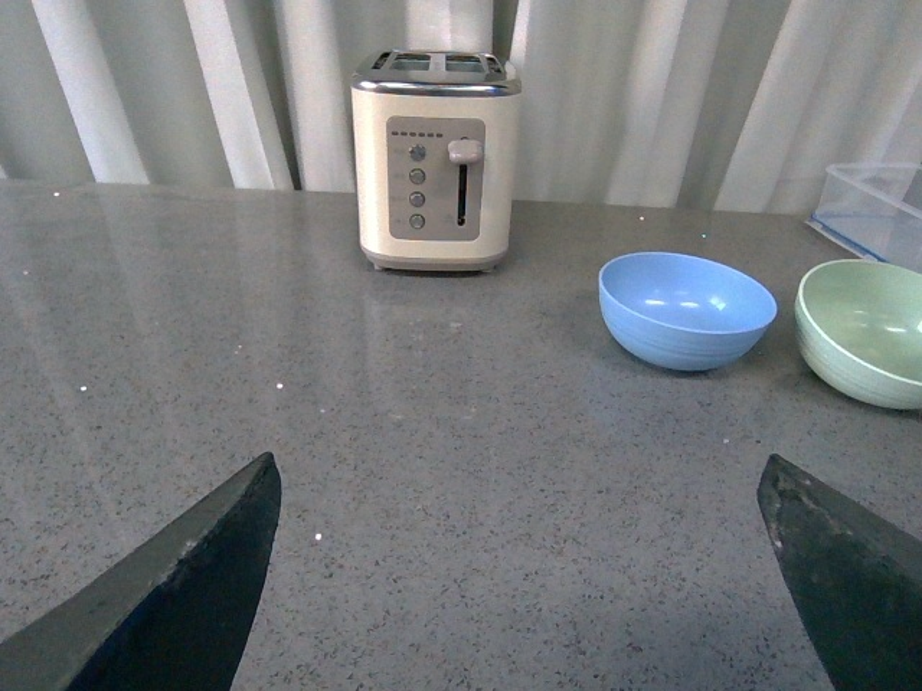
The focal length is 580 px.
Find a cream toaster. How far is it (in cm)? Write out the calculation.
Position in the image: (432, 159)
Edge pixels: (356, 159), (513, 162)
Size in pixels = √((513 - 356)² + (162 - 159)²) = 157 px
Real size ≈ 14.1 cm
Depth = focal length × real size / size in pixels = 580 × 14.1 / 157 = 52.1 cm
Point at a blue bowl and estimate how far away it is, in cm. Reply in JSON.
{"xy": [686, 310], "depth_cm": 50.4}
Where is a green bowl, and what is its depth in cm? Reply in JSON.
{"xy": [867, 331], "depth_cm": 48.6}
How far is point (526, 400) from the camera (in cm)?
41.2
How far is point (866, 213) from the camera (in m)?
0.668
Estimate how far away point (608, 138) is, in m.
0.751
